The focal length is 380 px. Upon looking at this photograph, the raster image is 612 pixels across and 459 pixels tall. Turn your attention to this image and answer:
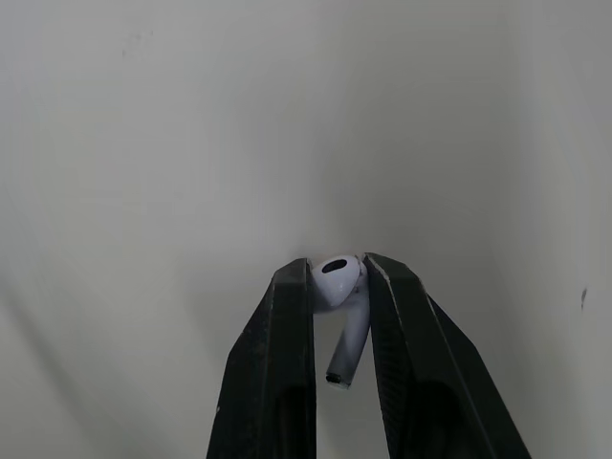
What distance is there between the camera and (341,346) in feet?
0.309

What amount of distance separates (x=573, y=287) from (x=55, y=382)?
0.545ft

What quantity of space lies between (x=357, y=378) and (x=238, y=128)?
0.076 m

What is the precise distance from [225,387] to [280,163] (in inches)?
2.26

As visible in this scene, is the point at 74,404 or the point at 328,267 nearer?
the point at 328,267

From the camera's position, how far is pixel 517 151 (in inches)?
3.89

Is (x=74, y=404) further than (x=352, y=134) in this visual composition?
Yes

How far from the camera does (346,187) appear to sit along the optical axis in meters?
0.099

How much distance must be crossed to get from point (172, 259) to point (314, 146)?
5.1 cm

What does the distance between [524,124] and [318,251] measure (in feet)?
0.210

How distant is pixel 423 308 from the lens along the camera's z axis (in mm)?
71

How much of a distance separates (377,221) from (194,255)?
0.170ft

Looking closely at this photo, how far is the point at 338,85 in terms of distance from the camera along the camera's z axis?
94mm

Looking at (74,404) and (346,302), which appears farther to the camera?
(74,404)

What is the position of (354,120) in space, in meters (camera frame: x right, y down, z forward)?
(0.012, -0.029, 0.096)

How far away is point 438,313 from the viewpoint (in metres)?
0.071

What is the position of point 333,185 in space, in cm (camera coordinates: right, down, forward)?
(0.7, -1.2, 9.9)

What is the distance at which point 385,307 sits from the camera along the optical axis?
0.252ft

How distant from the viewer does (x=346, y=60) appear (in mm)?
93

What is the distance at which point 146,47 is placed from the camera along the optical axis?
9.6cm

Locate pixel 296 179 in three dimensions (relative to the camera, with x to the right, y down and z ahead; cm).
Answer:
(-0.3, -1.4, 9.9)
